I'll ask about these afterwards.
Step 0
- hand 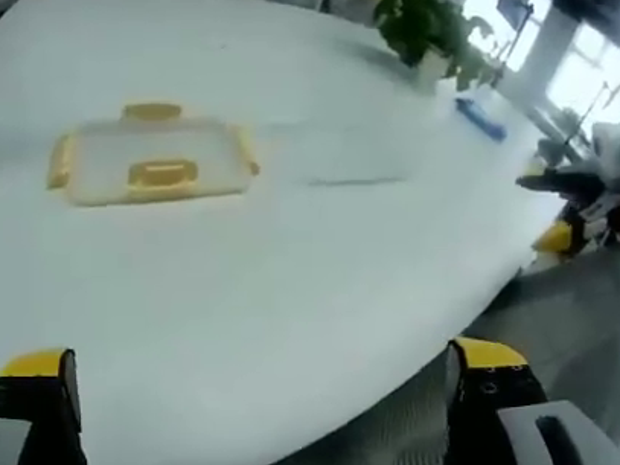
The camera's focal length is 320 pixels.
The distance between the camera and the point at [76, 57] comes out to 35.0 cm.
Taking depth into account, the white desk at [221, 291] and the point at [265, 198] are 11.1 cm apart.
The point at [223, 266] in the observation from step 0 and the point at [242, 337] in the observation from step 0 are 5.9 cm apart.
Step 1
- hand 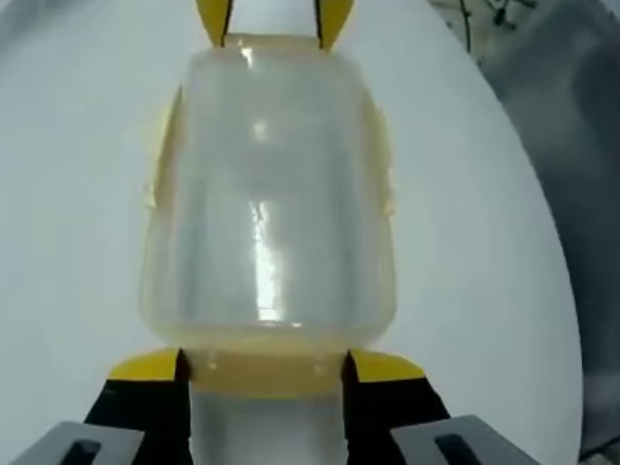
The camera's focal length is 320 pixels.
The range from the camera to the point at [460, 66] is 30.0 cm.
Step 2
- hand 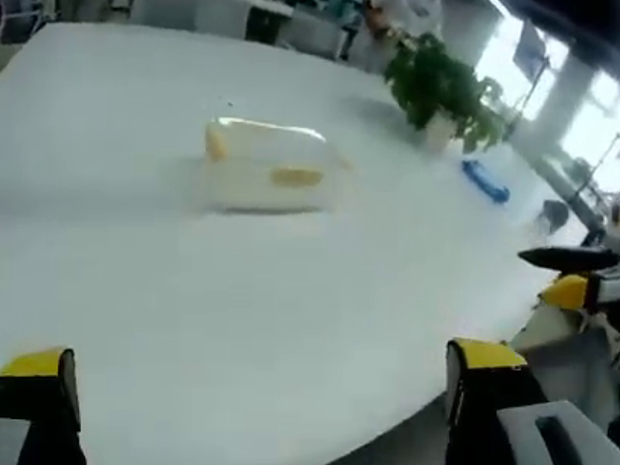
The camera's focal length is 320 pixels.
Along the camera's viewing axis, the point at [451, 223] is 59.7 cm out.
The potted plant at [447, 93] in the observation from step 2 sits 72.6 cm from the camera.
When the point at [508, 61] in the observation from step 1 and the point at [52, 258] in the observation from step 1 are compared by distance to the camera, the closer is the point at [52, 258] in the observation from step 1.
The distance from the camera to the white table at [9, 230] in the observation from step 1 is 18.6 cm.
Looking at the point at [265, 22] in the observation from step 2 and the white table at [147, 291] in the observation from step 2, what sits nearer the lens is the white table at [147, 291] in the observation from step 2.
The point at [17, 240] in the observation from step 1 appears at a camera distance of 18.5 cm.
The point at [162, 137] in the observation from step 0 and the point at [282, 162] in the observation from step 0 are 13.4 cm apart.
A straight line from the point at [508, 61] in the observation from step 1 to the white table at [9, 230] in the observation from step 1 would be 54.0 cm long.
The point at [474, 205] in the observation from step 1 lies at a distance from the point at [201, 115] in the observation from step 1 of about 21.7 cm.
